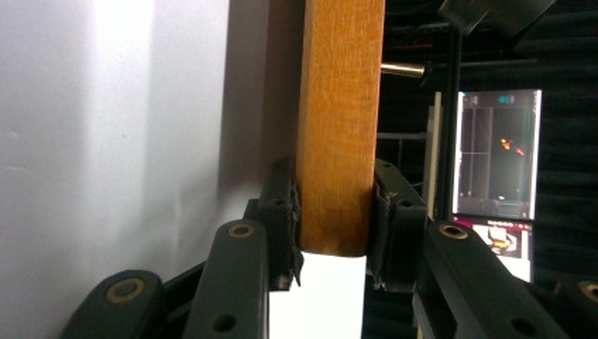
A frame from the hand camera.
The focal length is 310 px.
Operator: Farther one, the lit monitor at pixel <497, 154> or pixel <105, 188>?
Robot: The lit monitor at pixel <497, 154>.
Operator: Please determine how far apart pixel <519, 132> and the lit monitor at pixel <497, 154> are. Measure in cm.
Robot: 17.1cm.
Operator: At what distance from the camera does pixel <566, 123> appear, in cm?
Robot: 169.8cm.
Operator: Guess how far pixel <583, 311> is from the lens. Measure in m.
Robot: 0.054m.
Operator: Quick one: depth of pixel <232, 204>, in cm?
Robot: 11.7cm.
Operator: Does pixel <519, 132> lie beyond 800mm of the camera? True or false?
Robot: True.
